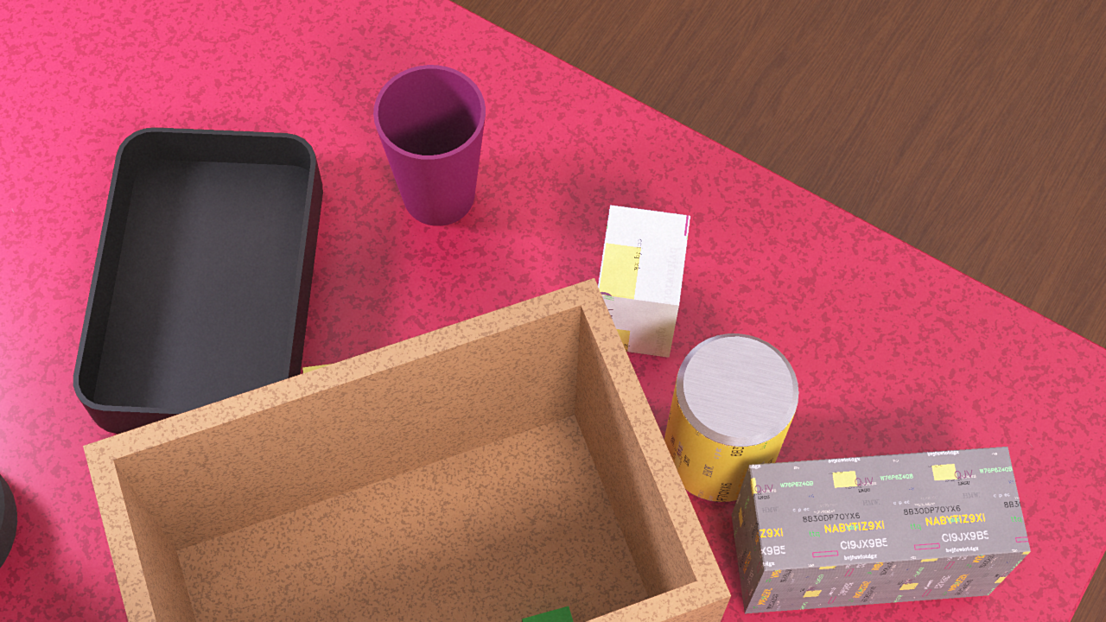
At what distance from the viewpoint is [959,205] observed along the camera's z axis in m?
2.017

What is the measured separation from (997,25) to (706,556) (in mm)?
1506

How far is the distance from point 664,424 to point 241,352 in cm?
29.1

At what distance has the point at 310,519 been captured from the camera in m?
1.012

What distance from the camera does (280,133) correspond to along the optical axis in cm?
109.6

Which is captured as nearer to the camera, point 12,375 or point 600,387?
point 600,387

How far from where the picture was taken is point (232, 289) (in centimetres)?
108.4

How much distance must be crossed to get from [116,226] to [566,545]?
15.06 inches

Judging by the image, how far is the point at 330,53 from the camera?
117.5 centimetres

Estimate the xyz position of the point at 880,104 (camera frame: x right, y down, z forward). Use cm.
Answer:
(43.7, -27.6, 208.4)

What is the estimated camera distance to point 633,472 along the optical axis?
903 millimetres

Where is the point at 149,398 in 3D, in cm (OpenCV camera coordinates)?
(-27.1, 5.9, 104.8)

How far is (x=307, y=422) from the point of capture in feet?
2.955

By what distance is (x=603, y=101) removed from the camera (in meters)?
1.159

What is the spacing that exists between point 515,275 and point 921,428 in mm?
296

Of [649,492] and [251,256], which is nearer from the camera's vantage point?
[649,492]

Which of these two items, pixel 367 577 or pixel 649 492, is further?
pixel 367 577
